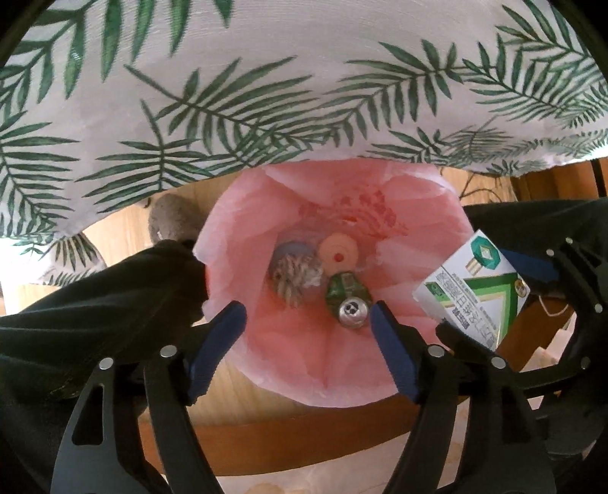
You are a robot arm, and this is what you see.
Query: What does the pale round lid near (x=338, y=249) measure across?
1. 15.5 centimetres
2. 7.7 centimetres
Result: 2
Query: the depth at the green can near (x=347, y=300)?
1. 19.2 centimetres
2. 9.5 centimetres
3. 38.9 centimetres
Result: 3
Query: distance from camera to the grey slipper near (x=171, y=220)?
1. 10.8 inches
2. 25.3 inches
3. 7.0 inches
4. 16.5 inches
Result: 4
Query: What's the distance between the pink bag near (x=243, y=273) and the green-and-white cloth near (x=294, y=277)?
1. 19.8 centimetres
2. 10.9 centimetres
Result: 1
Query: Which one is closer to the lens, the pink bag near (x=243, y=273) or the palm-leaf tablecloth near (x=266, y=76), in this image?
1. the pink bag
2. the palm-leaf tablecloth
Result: 2
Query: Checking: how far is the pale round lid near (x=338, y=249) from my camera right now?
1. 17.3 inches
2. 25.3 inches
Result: 1
